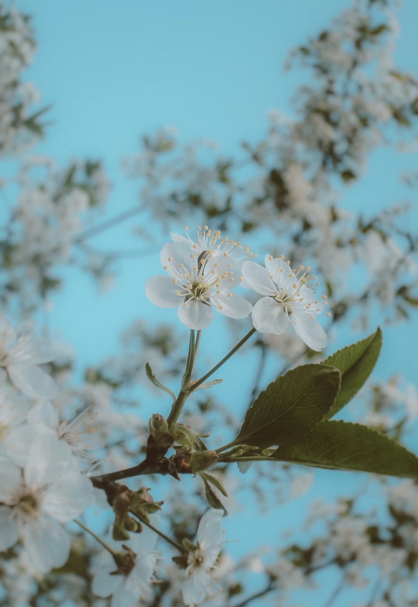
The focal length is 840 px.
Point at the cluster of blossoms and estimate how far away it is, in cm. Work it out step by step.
Location: (222, 275)
Endpoints: (162, 264), (329, 313)
Apparent span = √((329 − 162)² + (313 − 264)²) = 174 px
Physical span ≈ 5.4 cm
Depth = focal length × physical span / apparent span = 840 × 5.4 / 174 = 26.1 cm
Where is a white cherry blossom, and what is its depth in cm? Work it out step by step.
Location: (197, 286)
Endpoints: (161, 261), (249, 311)
Apparent span = √((249 − 161)² + (311 − 261)²) = 101 px
Physical span ≈ 3.1 cm
Depth = focal length × physical span / apparent span = 840 × 3.1 / 101 = 25.8 cm
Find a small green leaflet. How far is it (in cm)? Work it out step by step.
Location: (290, 407)
Endpoints: (235, 444), (338, 370)
Apparent span = √((338 − 235)² + (444 − 370)²) = 127 px
Physical span ≈ 3.6 cm
Depth = focal length × physical span / apparent span = 840 × 3.6 / 127 = 23.8 cm
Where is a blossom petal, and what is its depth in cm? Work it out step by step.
Location: (45, 543)
Endpoints: (38, 515), (52, 568)
Apparent span = √((52 − 38)² + (568 − 515)²) = 55 px
Physical span ≈ 1.4 cm
Depth = focal length × physical span / apparent span = 840 × 1.4 / 55 = 21.4 cm
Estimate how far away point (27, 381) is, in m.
0.23
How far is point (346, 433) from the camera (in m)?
0.23
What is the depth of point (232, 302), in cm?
25.2
